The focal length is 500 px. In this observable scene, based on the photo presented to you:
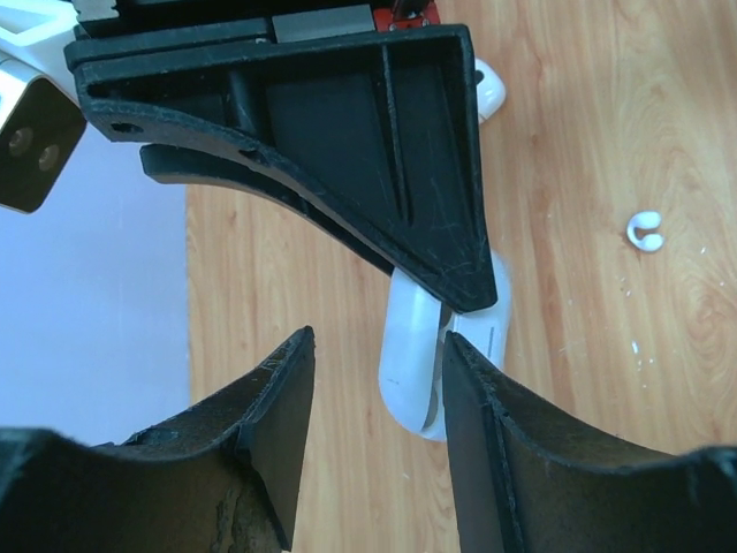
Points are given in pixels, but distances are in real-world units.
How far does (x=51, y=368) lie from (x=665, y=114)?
577 millimetres

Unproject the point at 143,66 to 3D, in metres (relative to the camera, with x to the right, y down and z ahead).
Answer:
(-0.053, -0.050, 0.119)

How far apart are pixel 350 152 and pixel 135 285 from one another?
510mm

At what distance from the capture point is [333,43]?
0.414 feet

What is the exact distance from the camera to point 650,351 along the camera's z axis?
33.8 centimetres

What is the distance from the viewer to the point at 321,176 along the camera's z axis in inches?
5.48

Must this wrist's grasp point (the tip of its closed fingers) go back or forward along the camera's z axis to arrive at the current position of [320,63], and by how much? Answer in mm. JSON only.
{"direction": "back", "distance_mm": 18}

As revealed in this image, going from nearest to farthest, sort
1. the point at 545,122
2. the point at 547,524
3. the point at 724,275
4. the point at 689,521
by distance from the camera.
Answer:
the point at 689,521
the point at 547,524
the point at 724,275
the point at 545,122

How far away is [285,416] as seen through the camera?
0.097 metres

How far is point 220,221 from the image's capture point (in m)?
0.604

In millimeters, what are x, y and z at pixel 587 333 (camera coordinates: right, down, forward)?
(162, 42, 362)

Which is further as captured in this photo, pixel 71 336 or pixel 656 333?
pixel 71 336

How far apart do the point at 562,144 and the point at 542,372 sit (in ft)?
0.584

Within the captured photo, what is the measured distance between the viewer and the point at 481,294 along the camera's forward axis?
149 millimetres

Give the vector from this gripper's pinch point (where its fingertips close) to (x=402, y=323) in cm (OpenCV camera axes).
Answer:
(0.8, -0.4, 0.5)

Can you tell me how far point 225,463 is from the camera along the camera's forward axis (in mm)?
62

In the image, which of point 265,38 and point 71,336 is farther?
point 71,336

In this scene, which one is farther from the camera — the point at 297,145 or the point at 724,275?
the point at 724,275

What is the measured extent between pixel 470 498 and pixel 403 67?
111 millimetres

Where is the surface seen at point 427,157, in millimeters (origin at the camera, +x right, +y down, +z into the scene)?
(17, -34, 144)

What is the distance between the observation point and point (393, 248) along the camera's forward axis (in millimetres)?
144

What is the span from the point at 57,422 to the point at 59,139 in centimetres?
41.9

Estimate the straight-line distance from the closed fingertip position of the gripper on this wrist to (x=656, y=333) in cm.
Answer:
27.2

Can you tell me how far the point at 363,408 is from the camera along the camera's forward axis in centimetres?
46.7

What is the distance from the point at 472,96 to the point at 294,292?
410mm

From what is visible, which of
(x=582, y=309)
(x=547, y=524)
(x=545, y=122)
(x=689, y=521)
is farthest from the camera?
(x=545, y=122)

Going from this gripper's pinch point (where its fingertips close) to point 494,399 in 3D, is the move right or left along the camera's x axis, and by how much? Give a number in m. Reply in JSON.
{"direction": "right", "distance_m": 0.020}
